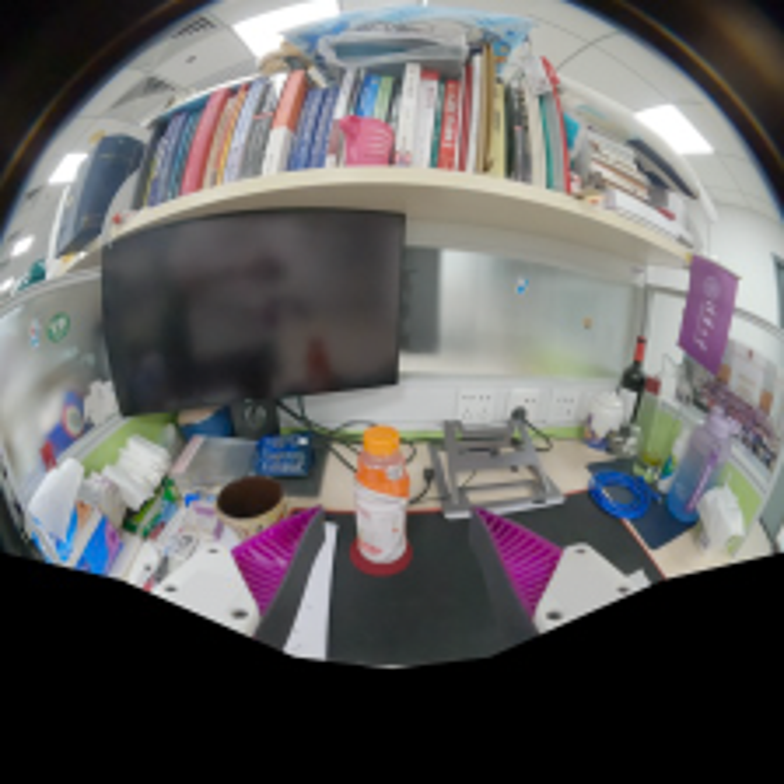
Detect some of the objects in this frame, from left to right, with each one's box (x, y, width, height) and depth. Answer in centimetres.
1. black computer monitor: [102, 210, 304, 206], 41.8 cm
2. brown cup: [217, 476, 70, 63], 37.1 cm
3. red round coaster: [350, 539, 63, 39], 36.6 cm
4. blue cable coil: [588, 472, 66, 46], 45.3 cm
5. dark wine bottle: [620, 336, 28, 88], 58.2 cm

